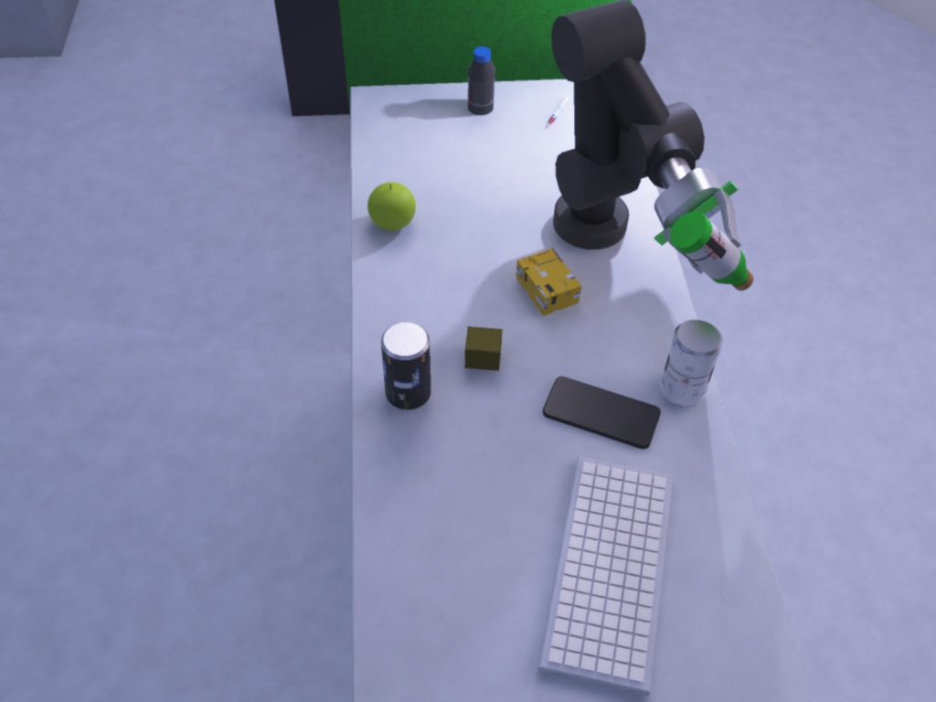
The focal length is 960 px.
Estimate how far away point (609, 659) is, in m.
1.13
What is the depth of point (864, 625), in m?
2.15
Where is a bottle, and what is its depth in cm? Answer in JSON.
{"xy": [710, 250], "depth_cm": 124.7}
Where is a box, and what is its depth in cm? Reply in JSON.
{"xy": [547, 281], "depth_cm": 147.6}
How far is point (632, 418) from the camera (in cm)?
135.6
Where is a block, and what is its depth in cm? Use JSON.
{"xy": [483, 348], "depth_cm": 138.5}
